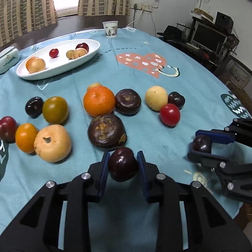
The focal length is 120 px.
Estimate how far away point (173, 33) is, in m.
0.895
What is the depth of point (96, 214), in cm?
9.1
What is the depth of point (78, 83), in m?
0.208
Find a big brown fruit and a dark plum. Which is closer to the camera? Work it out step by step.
Big brown fruit: pixel (106, 129), depth: about 12.8 cm
Dark plum: pixel (123, 164), depth: about 10.5 cm
Comparison: 10.5 < 12.8
Closer: dark plum
